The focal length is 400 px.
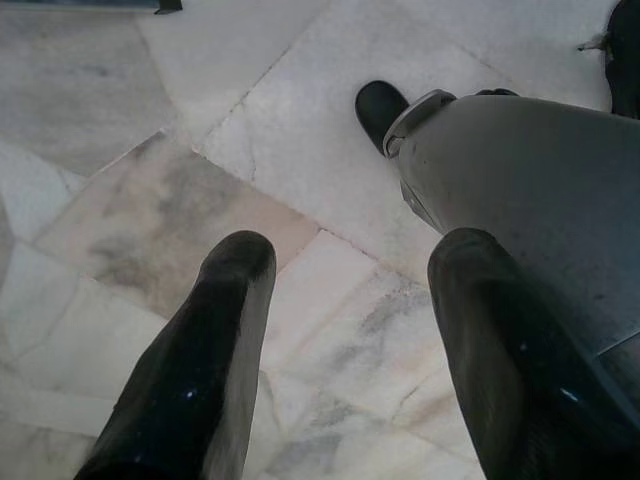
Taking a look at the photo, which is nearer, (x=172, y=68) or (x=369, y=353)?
(x=172, y=68)

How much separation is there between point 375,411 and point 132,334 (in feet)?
1.49

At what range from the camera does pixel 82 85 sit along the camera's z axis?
550 millimetres

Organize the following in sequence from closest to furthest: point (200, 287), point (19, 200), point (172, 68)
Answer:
point (200, 287) → point (172, 68) → point (19, 200)

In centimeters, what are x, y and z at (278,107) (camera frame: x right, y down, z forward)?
(-6.2, -18.4, 55.4)

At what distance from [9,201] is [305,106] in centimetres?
48.7

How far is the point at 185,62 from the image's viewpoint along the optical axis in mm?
536

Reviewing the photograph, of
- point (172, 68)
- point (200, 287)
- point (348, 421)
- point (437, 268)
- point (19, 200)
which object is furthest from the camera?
point (348, 421)

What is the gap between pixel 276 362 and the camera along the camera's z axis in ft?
2.28

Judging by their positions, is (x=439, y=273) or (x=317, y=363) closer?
(x=439, y=273)

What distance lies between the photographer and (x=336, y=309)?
2.158 feet

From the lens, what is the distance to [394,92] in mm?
536

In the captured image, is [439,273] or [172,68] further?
[172,68]

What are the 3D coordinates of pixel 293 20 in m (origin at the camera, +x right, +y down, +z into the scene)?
(-0.039, -0.286, 0.517)

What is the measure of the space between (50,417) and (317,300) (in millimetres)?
643

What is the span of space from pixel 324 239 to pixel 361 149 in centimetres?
14.5

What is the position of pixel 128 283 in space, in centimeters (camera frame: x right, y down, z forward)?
(-31.9, 7.0, 65.2)

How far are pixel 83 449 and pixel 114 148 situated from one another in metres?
0.67

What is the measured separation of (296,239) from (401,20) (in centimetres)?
33.3

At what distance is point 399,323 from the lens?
2.178 feet

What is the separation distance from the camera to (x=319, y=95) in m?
0.55

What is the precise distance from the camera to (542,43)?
51.7 centimetres

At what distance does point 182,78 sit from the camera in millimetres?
543
